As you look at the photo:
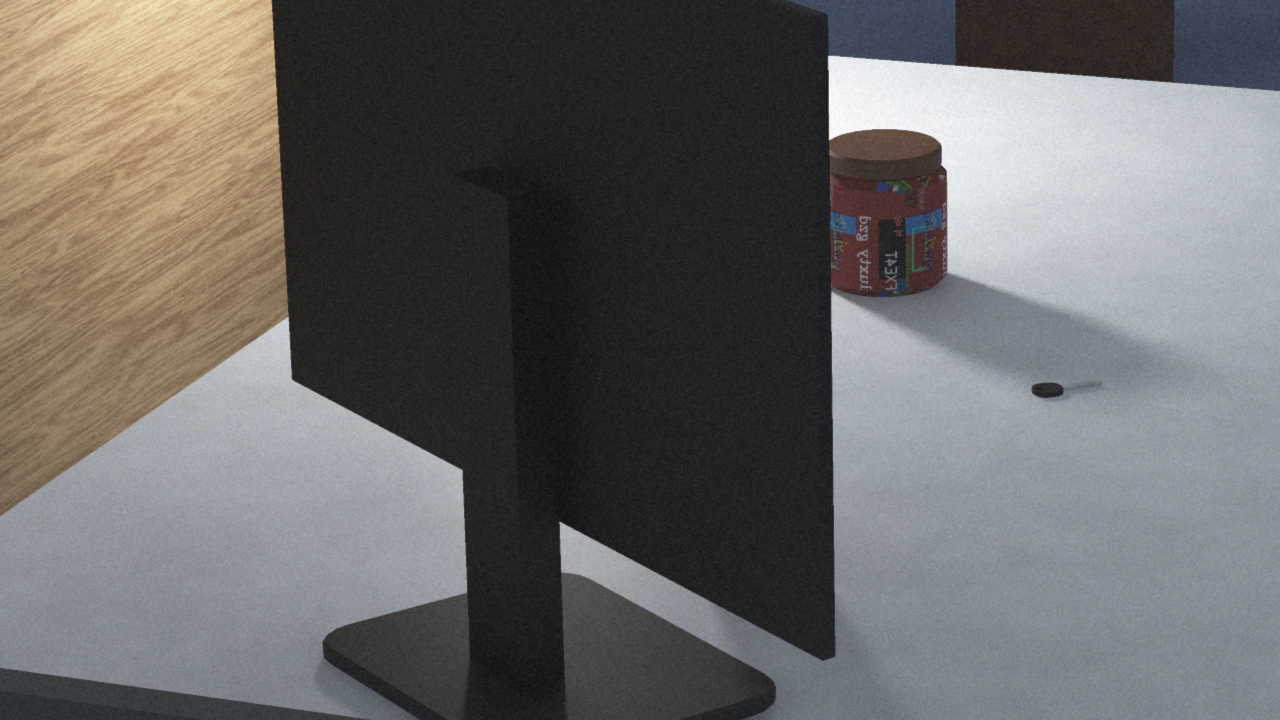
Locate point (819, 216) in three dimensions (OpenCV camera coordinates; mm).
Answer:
(83, -67, 2075)

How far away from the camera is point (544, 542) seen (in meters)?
2.33

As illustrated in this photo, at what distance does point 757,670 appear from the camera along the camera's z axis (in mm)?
2362

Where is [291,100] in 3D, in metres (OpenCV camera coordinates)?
(-0.194, -0.145, 2.487)

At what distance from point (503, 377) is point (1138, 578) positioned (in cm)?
41.9

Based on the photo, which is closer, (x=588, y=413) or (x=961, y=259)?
(x=588, y=413)

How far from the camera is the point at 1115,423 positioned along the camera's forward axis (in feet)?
8.98

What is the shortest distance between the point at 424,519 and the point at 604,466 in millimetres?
351

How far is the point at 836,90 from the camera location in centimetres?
347.1

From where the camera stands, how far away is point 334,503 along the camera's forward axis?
2641mm

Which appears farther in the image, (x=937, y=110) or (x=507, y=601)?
(x=937, y=110)

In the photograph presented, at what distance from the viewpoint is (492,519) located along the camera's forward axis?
2.34 meters

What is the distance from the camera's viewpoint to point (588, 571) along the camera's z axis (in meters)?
2.53

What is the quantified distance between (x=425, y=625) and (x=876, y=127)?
103.4 centimetres

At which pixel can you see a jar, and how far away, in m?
(887, 212), 2.958 m

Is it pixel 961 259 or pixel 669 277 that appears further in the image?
pixel 961 259

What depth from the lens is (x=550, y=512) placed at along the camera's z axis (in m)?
2.32

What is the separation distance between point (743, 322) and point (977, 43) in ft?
12.15
